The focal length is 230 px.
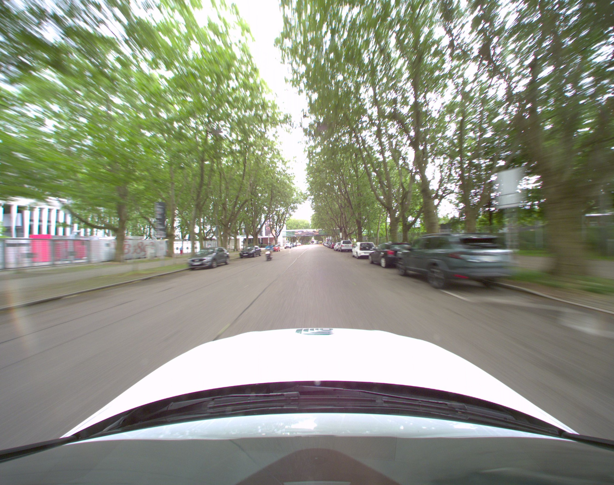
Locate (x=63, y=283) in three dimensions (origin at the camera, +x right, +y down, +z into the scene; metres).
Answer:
(-11.57, 1.96, 10.71)

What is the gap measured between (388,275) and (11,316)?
11952 mm

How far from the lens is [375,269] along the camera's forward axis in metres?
11.8

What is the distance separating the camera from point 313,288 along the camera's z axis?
7.41 m

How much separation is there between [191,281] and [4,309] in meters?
5.09

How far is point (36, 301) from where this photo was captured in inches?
301

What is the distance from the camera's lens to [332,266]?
13636mm

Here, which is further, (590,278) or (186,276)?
(186,276)

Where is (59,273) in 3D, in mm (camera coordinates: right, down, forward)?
(-16212, 2063, 14811)

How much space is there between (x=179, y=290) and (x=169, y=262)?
16406 millimetres

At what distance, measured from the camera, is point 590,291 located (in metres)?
5.61

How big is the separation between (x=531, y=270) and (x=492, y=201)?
85.7 feet

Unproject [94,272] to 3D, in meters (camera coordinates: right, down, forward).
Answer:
(-14.29, 2.04, 15.15)

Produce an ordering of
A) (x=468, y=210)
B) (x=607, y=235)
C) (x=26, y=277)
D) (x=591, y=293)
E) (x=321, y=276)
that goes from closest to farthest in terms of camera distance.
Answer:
1. (x=591, y=293)
2. (x=321, y=276)
3. (x=607, y=235)
4. (x=26, y=277)
5. (x=468, y=210)

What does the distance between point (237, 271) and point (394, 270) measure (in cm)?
842

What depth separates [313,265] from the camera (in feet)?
47.4

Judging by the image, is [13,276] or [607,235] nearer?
[607,235]

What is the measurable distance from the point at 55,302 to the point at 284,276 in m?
7.76

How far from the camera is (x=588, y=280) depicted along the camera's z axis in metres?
5.99

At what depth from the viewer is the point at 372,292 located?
6610 mm

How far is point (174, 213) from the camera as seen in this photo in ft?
95.4

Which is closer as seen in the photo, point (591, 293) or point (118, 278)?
point (591, 293)

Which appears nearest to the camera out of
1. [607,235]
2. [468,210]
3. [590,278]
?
[590,278]
